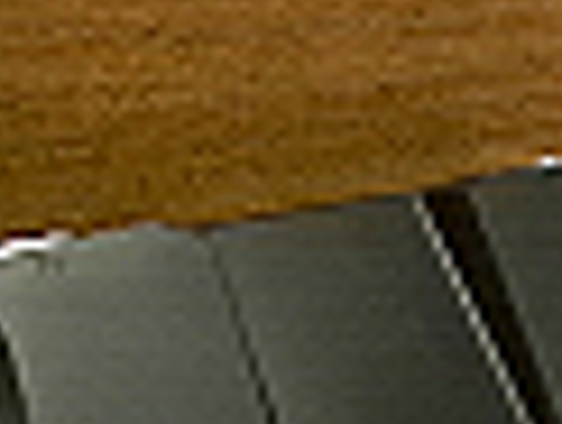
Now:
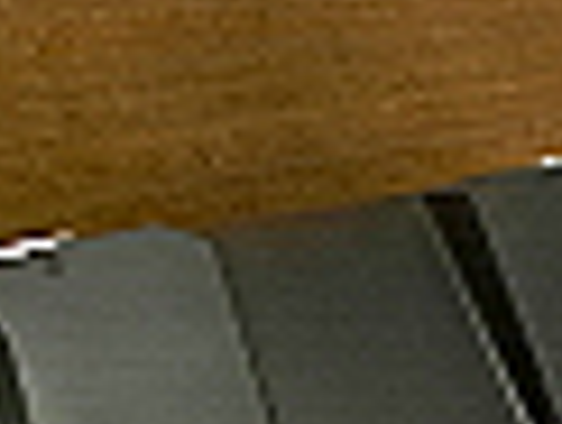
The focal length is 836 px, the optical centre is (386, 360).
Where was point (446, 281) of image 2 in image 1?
[446, 281]
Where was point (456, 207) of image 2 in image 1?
[455, 207]
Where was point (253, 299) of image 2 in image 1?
[252, 299]
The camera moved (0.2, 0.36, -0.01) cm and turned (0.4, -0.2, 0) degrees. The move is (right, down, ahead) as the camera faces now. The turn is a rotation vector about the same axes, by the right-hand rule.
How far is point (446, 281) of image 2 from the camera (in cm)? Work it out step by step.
In image 1: (446, 281)
Lens distortion: small
Without the rotation = (446, 281) rotated by (-0.4, 0.2, 0) degrees = (449, 287)
Shift in y = 287 - 281 = 6 px, too small to triangulate
Depth ≈ 61.1 cm
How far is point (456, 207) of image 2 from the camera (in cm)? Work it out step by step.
In image 1: (455, 207)
Lens distortion: small
Without the rotation = (455, 207) rotated by (-0.4, 0.2, 0) degrees = (458, 213)
Shift in y = 213 - 207 = 6 px, too small to triangulate
Depth ≈ 60.9 cm
